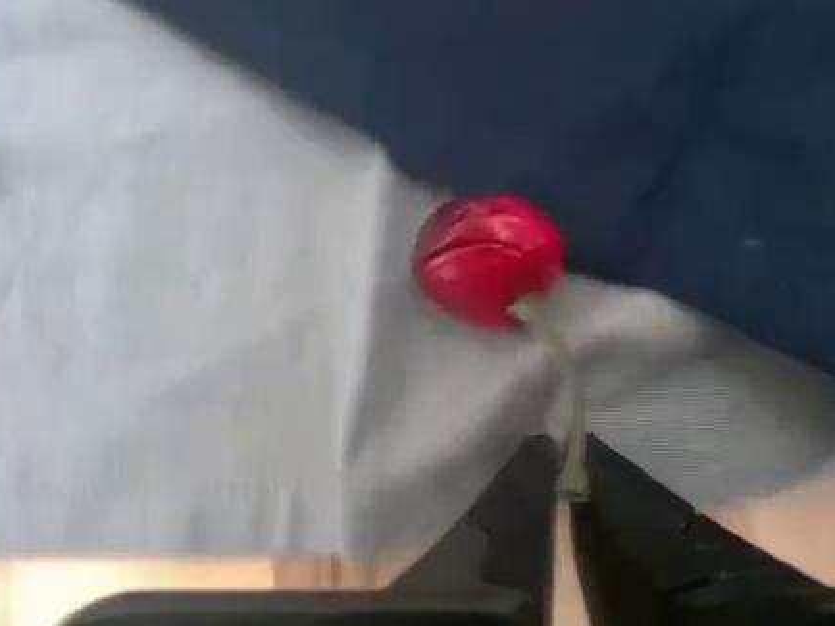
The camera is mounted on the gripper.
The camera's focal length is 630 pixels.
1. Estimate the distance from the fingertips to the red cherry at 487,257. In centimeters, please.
The gap is 3.8 cm.
